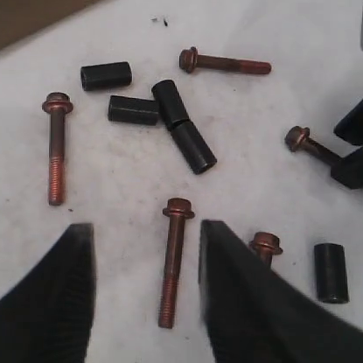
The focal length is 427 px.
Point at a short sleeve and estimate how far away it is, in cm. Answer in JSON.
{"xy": [106, 76], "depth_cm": 28.7}
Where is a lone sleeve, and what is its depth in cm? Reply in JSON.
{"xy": [330, 272], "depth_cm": 25.8}
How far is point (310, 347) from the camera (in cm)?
6.3
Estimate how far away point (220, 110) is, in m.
0.307
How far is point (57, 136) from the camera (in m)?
0.264
